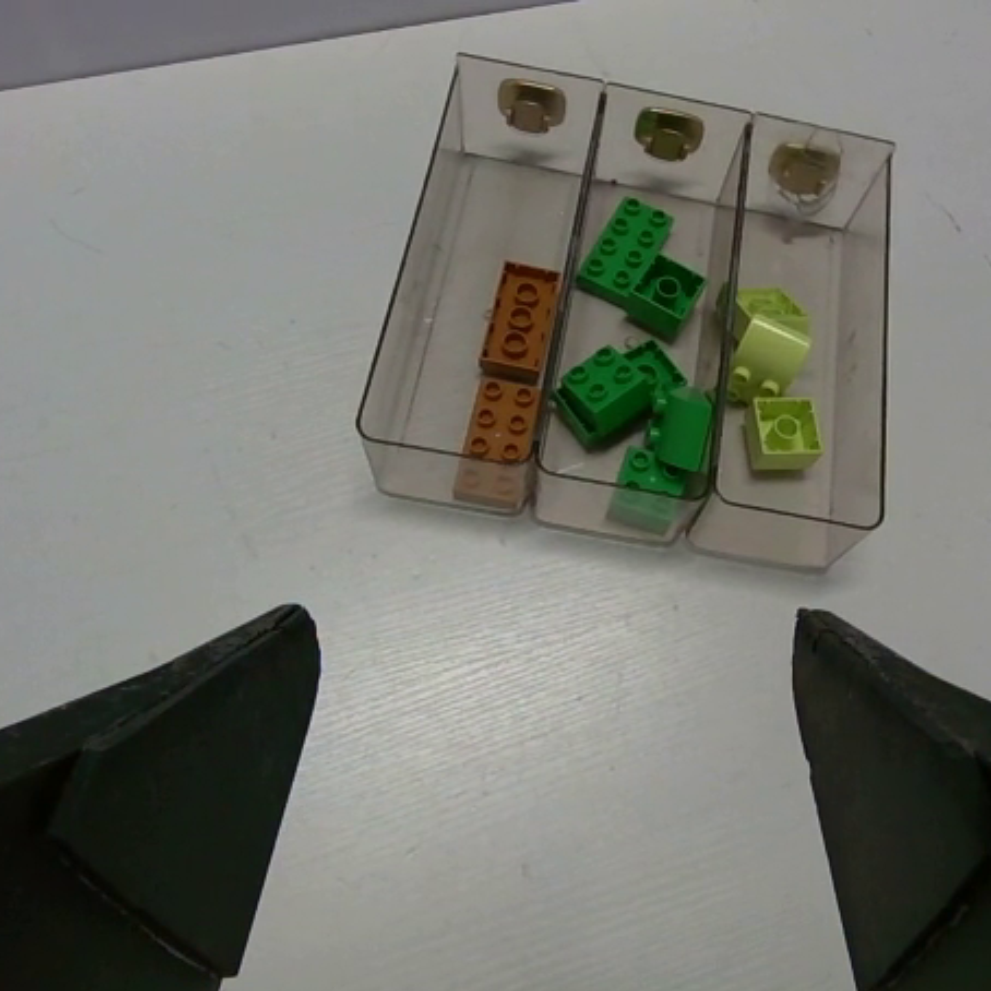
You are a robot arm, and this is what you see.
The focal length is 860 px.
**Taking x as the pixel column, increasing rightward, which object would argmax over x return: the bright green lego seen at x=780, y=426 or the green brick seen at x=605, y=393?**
the bright green lego

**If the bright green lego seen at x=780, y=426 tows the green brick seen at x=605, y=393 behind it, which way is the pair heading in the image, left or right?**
right

